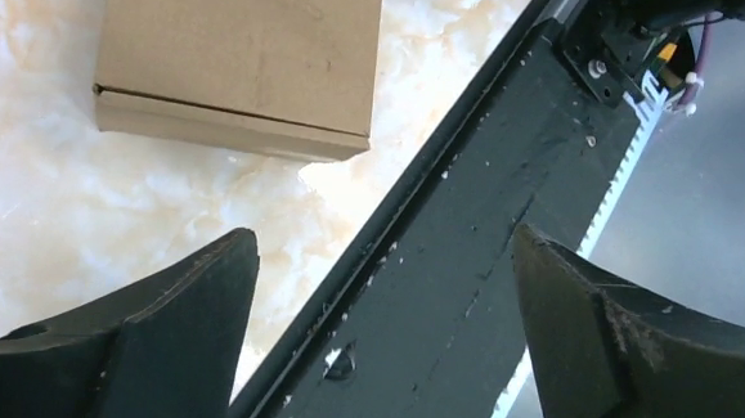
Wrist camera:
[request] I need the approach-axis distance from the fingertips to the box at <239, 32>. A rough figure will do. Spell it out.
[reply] Seventy-five millimetres
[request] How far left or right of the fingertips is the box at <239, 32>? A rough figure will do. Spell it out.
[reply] Left fifty-three millimetres
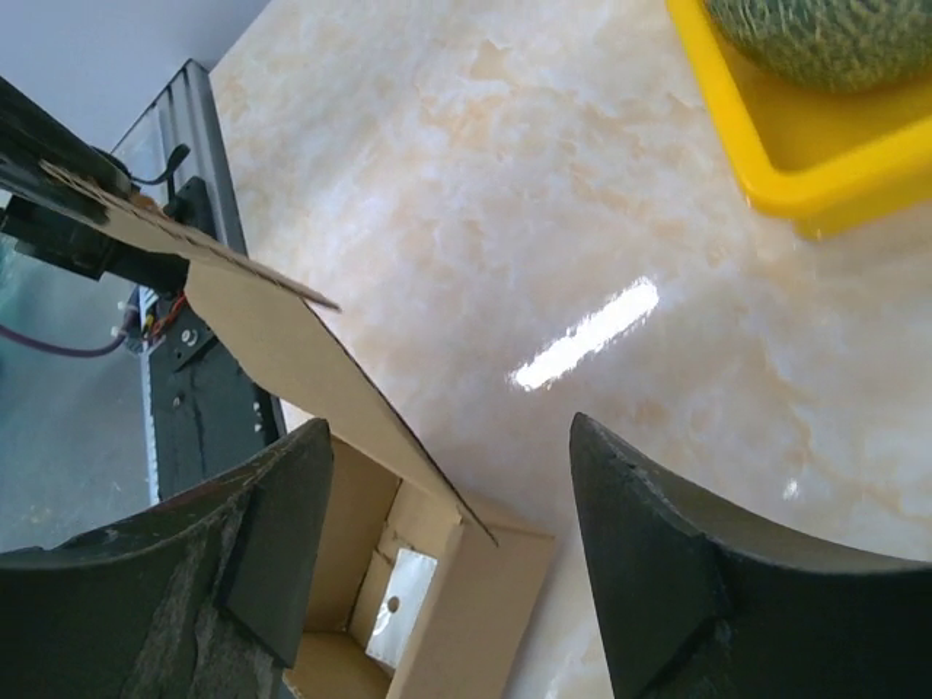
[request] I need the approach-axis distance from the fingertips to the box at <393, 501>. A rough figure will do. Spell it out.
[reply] Fifty-nine millimetres
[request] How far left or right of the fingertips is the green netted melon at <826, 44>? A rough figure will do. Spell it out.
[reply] Right one hundred twenty-five millimetres
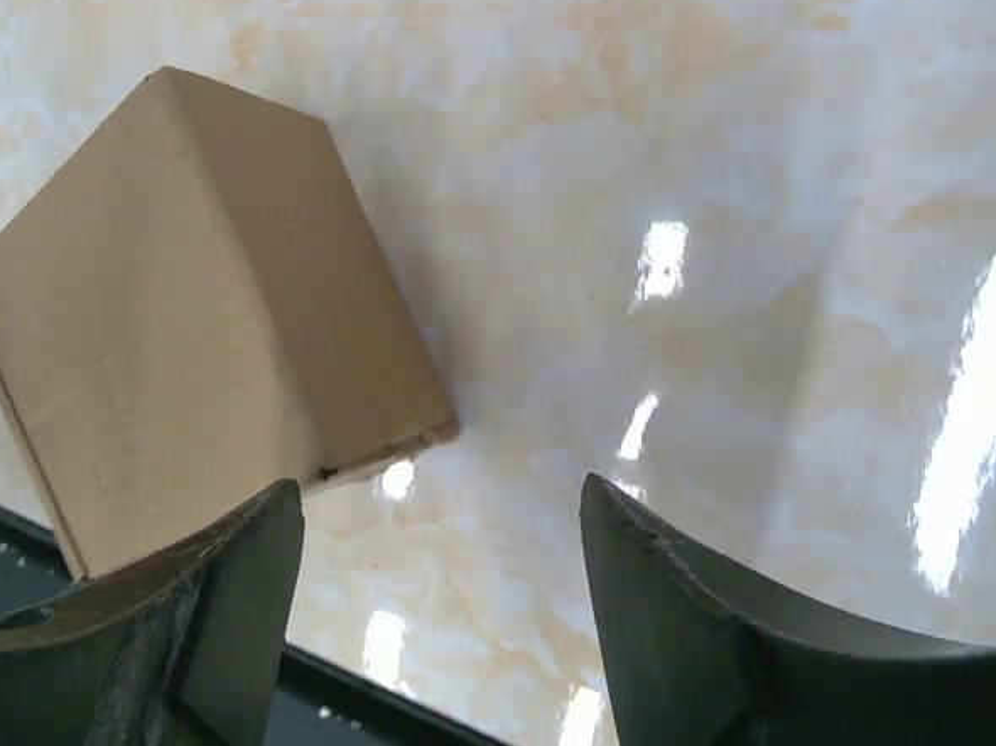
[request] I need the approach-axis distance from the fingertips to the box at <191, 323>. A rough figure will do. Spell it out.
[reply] Thirty-seven millimetres
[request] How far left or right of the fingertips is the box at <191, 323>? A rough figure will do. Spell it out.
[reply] Left sixty-one millimetres
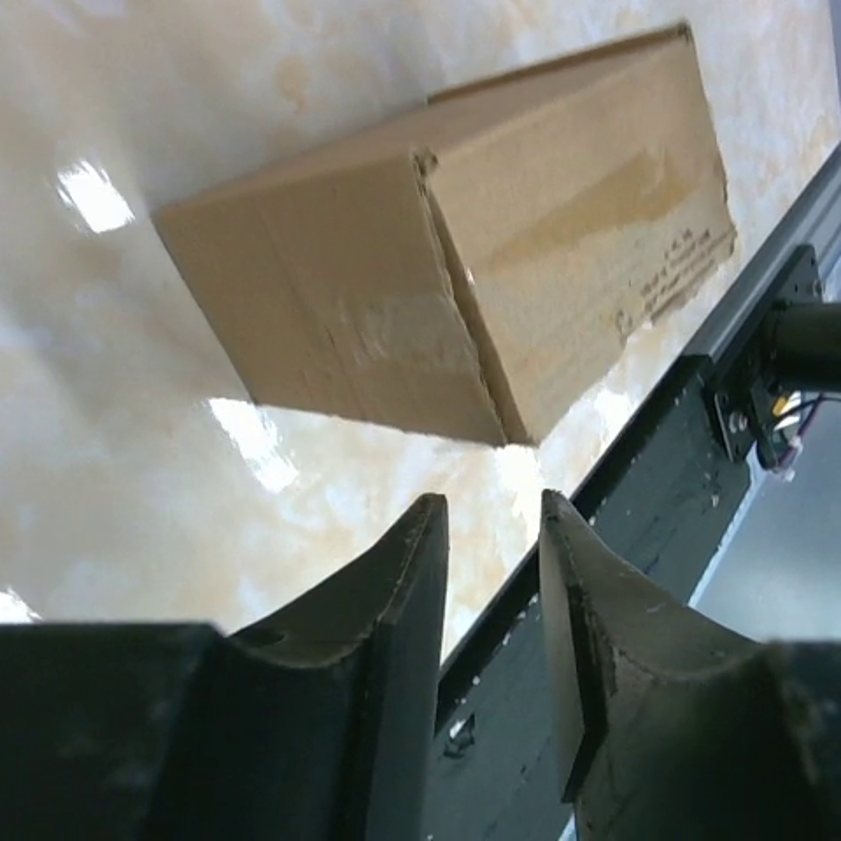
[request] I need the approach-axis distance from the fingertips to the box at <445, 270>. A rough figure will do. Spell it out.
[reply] Twenty millimetres
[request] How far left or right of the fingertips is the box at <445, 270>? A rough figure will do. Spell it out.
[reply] Left nine millimetres
